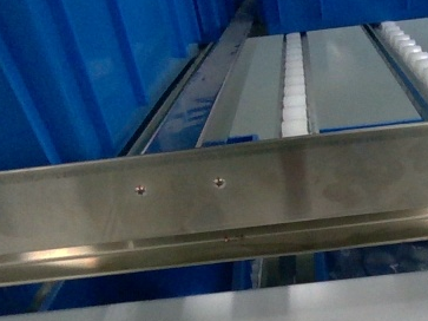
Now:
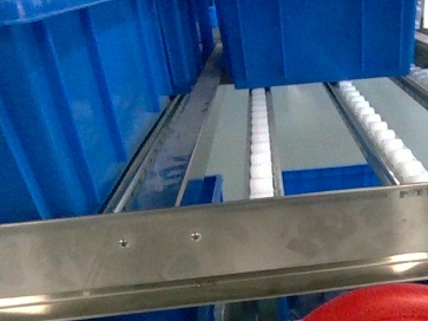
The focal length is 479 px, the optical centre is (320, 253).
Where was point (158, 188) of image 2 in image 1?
[179, 129]
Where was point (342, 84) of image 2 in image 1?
[385, 24]
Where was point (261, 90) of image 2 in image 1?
[296, 34]
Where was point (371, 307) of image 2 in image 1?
moved
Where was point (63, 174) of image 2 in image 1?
[70, 111]
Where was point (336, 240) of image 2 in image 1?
[379, 186]
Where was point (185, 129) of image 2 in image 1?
[212, 72]
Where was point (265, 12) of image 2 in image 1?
out of view
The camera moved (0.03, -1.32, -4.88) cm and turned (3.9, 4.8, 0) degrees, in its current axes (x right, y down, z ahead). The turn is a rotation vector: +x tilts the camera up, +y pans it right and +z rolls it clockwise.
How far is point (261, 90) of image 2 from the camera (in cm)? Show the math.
In image 1: (296, 34)
Lens distortion: small
Without the rotation = (296, 34) rotated by (-3.9, -4.8, 0) degrees = (257, 71)
Disparity in y = 71 − 90 = -19 px
Pixels from centre = 71 − 253 = -182 px
Depth = (focal length × move down − pixels from centre × move ahead) / disparity = (479 × (-1.32) − (-182) × (-4.88)) / (-19) = (-632.28 − 888.16) / (-19) = -1520.44 / (-19) = 80.0 cm
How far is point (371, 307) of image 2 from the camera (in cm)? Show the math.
In image 1: it moved, so can't triangulate
Estimated depth ≈ 6.6 cm
